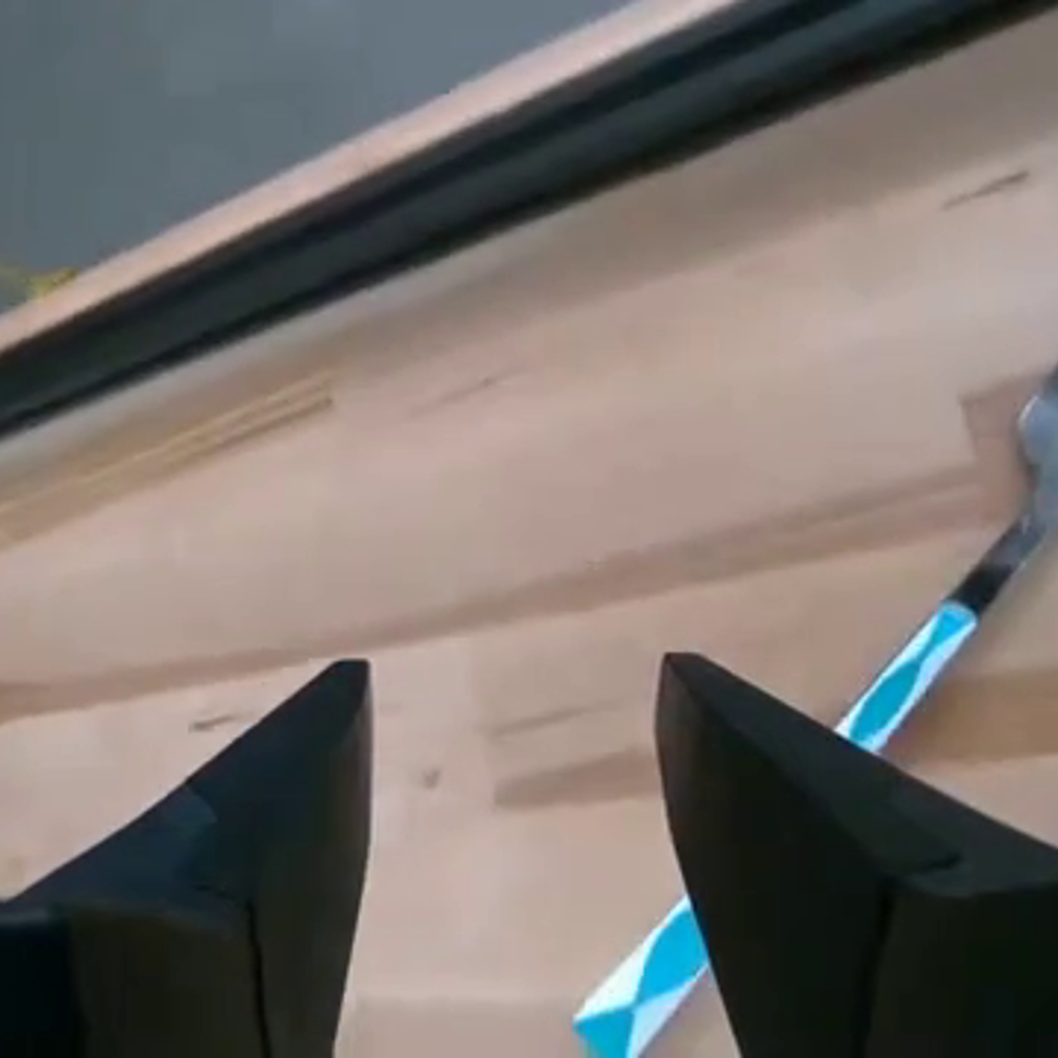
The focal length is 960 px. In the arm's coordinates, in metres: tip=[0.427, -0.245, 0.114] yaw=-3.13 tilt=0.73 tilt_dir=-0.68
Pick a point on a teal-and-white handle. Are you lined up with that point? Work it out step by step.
Teal-and-white handle: pixel (633, 1000)
Spot straight below the gripper: (775, 653)
Error right in the picture ≈ -0.027 m
Error up in the picture ≈ -0.074 m
Picture right, in the arm's axes = (cos(yaw), sin(yaw)) = (cos(-3.13), sin(-3.13)) = (-1.000, -0.012)
Picture up, in the arm's axes = (-sin(yaw), cos(yaw)) = (0.012, -1.000)
Move = error right · picture right + error up · picture up = -0.027 · (-1.000, -0.012) + (-0.074) · (0.012, -1.000) = (0.026, 0.074) m
Target = tip + move = (0.427, -0.245) + (0.026, 0.074) = (0.453, -0.171) m
Length of the move = √(0.026² + 0.074²) = 0.078 m
Lined up (within 0.02 m)? 0.078 ≥ 0.02, so no
